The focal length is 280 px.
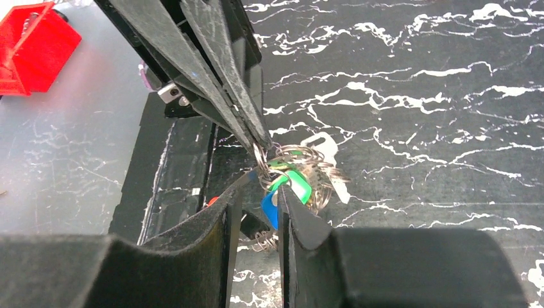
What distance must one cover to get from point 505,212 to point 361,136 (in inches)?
5.87

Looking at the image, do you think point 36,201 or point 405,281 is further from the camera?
point 36,201

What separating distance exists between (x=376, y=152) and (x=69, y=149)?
0.460 metres

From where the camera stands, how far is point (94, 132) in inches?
17.40

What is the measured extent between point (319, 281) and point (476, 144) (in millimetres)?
305

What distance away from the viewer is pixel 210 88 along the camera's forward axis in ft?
0.452

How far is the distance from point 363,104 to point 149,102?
0.321m

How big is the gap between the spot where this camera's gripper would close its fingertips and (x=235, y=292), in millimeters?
178

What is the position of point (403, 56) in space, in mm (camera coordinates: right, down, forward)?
(168, -129, 353)

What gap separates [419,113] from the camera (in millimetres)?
313

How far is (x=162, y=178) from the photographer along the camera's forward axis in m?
0.366

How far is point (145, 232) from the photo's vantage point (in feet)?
1.099

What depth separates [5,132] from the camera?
513 mm

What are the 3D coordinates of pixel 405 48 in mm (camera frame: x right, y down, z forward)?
(173, -141, 358)

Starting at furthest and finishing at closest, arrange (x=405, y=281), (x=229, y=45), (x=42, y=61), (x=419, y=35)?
(x=42, y=61) → (x=419, y=35) → (x=229, y=45) → (x=405, y=281)

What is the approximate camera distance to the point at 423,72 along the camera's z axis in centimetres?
33.5

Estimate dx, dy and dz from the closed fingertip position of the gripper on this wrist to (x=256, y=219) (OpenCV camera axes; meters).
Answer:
(-0.010, 0.051, 0.153)

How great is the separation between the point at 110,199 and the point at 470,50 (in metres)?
0.495

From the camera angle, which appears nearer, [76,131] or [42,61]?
[76,131]

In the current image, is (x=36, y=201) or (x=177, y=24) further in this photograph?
(x=36, y=201)

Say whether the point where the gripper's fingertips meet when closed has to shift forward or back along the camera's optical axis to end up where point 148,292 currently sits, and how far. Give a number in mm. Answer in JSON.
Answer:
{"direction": "back", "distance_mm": 100}

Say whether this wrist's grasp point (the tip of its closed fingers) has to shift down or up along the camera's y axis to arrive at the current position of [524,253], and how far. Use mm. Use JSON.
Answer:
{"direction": "down", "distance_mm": 64}

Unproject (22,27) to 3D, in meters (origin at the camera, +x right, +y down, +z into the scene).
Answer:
(-0.508, -0.263, 0.561)

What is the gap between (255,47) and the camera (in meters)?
0.189

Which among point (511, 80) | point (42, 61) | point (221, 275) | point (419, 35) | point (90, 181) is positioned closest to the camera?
point (221, 275)

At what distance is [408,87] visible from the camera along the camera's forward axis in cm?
33.1

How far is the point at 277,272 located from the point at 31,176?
1.405ft
